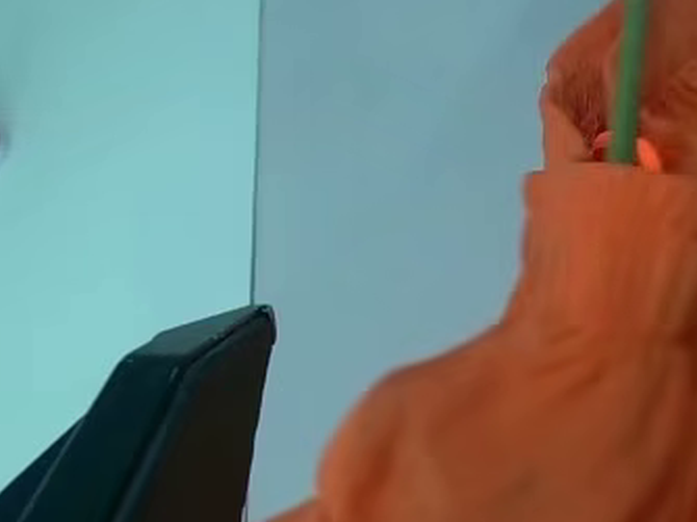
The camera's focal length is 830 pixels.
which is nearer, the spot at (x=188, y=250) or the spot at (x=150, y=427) the spot at (x=150, y=427)
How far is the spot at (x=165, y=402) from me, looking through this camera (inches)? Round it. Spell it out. three inches
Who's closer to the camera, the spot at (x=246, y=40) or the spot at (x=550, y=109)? the spot at (x=550, y=109)
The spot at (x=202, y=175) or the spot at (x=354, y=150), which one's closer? the spot at (x=354, y=150)
